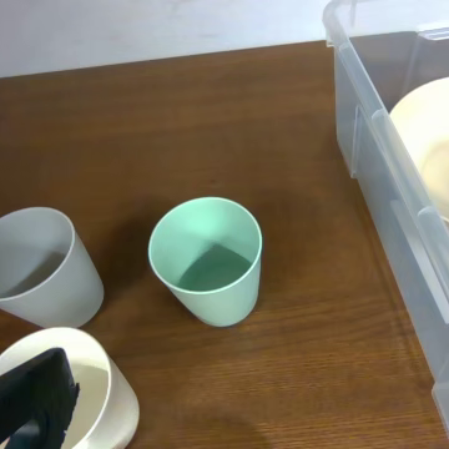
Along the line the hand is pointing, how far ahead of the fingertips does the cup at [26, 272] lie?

20.6 cm

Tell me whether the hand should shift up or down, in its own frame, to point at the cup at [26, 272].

down

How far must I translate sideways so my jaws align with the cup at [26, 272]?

left 19.8 cm

